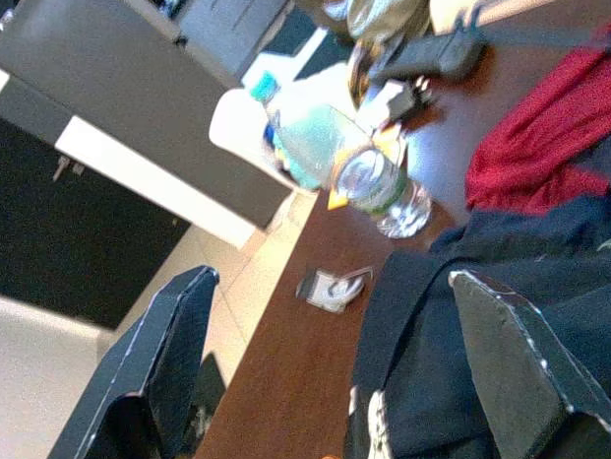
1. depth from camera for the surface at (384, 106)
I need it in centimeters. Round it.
71 centimetres
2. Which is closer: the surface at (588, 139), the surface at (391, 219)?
the surface at (588, 139)
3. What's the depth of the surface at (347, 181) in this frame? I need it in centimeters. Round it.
44 centimetres
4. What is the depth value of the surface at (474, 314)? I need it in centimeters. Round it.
10 centimetres
